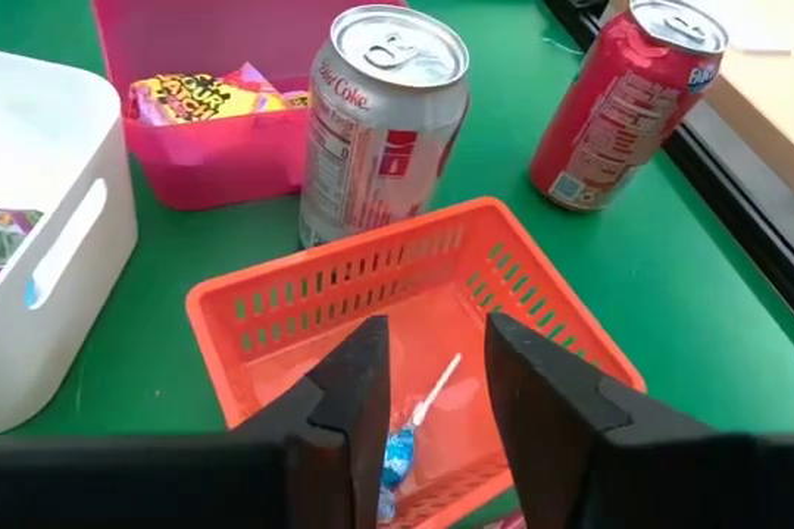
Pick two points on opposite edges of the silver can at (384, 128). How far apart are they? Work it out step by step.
Actual size ≈ 6.2 cm
Edge pixels: (308, 123), (458, 134)
Size in the image = √((458 - 308)² + (134 - 123)²) = 150 px
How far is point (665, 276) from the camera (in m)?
0.311
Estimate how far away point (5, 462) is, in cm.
3.4
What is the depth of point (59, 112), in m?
0.209
